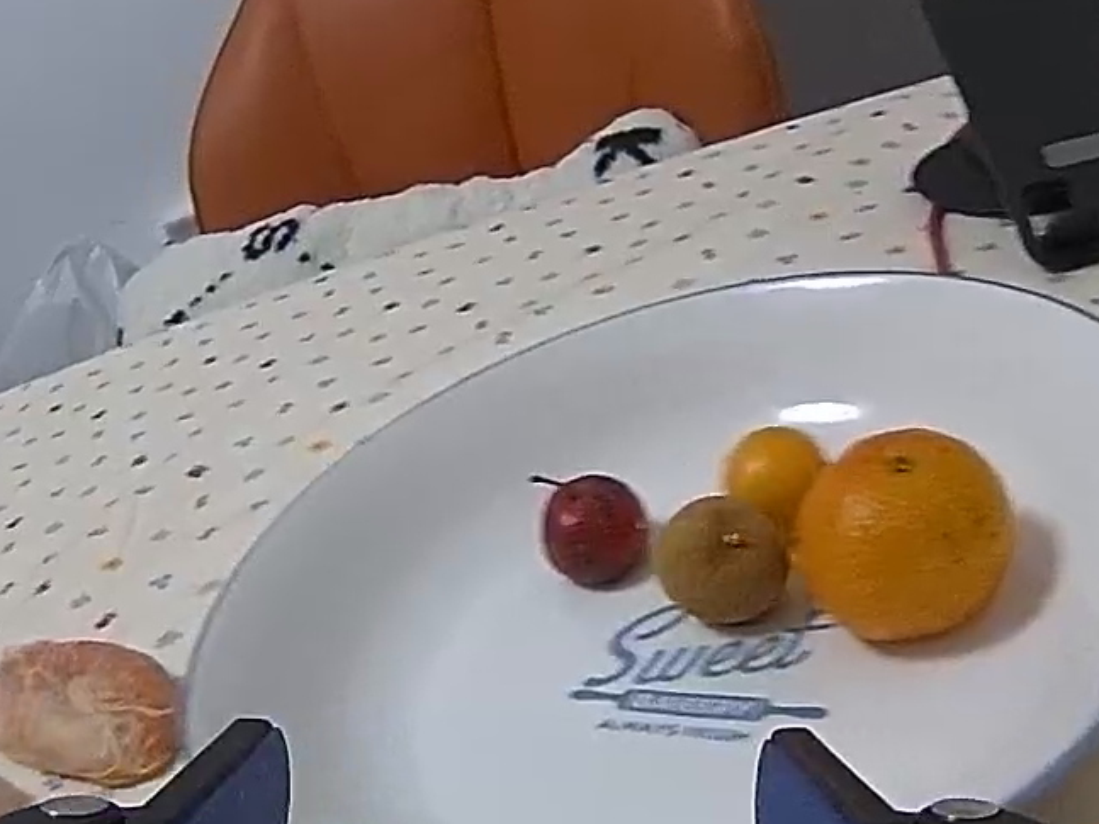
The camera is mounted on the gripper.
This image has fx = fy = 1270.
Sweeping your eyes left to right across the picture, which one do you see second, the big orange at (x=907, y=524) or the red fruit at (x=597, y=530)? the big orange
If a sideways scanning beam hits the big orange at (x=907, y=524) after the red fruit at (x=597, y=530), is it travelling toward the right or left? right
